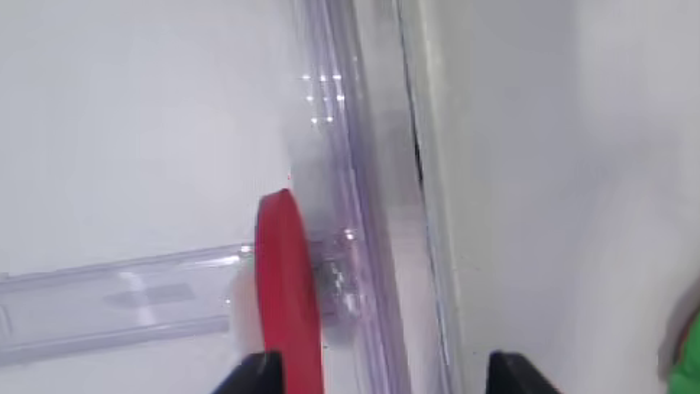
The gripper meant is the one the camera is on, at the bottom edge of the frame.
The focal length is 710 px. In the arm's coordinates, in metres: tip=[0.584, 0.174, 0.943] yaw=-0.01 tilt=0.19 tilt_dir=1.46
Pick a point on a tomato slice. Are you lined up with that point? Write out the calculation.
Tomato slice: at (287, 309)
Spot straight below the gripper: (373, 215)
Offset right in the picture: about -0.026 m
Offset up in the picture: about -0.013 m
Picture right, in the arm's axes = (cos(yaw), sin(yaw)) = (cos(-0.01), sin(-0.01)) = (1.000, -0.010)
Picture up, in the arm's axes = (-sin(yaw), cos(yaw)) = (0.010, 1.000)
Move = offset right * picture right + offset up * picture up = -0.026 * (1.000, -0.010) + (-0.013) * (0.010, 1.000) = (-0.026, -0.013) m
New position = tip + move = (0.584, 0.174) + (-0.026, -0.013) = (0.558, 0.161) m
Distance to move = sqrt((-0.026)^2 + (-0.013)^2) = 0.029 m
Lined up (within 0.02 m)? 0.029 >= 0.02, so no
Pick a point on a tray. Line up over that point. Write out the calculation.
Tray: at (570, 118)
Spot straight below the gripper: (373, 215)
Offset right in the picture: about 0.075 m
Offset up in the picture: about 0.037 m
Picture right, in the arm's axes = (cos(yaw), sin(yaw)) = (cos(-0.01), sin(-0.01)) = (1.000, -0.010)
Picture up, in the arm's axes = (-sin(yaw), cos(yaw)) = (0.010, 1.000)
Move = offset right * picture right + offset up * picture up = 0.075 * (1.000, -0.010) + 0.037 * (0.010, 1.000) = (0.075, 0.036) m
New position = tip + move = (0.584, 0.174) + (0.075, 0.036) = (0.659, 0.210) m
Distance to move = sqrt(0.075^2 + 0.036^2) = 0.083 m
Already lined up (within 0.02 m)? 0.083 >= 0.02, so no
